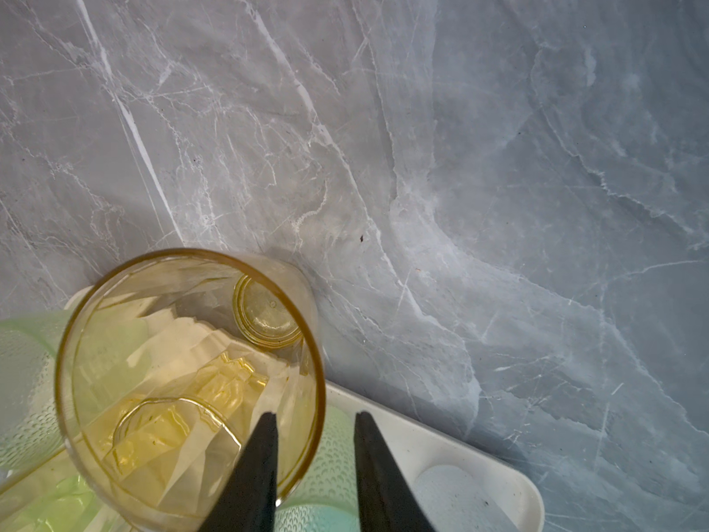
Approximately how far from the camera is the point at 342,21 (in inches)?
8.38

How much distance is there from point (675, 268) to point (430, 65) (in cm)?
22.5

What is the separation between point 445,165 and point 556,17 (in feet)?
0.40

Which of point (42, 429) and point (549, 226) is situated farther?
point (549, 226)

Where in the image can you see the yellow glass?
[163, 359]

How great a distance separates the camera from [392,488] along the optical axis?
6.7 centimetres

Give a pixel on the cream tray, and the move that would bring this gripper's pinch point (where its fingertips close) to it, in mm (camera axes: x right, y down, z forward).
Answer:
(481, 455), offset (103, 83, 142)

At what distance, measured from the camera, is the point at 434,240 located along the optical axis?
0.23 metres

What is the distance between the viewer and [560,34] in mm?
226

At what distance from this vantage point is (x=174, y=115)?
0.682 ft

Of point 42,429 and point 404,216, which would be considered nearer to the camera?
point 42,429

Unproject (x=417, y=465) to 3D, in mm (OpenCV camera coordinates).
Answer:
(46, 142, 239)

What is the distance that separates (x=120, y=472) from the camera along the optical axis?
0.302 ft

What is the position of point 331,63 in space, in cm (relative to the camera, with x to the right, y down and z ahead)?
(-1.8, -13.9, 21.5)

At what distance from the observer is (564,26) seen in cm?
22.6

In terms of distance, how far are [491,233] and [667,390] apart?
17.1 cm

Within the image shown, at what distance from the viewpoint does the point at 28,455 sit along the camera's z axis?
13.9cm

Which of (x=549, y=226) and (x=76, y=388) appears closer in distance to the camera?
(x=76, y=388)

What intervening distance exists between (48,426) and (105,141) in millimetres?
183
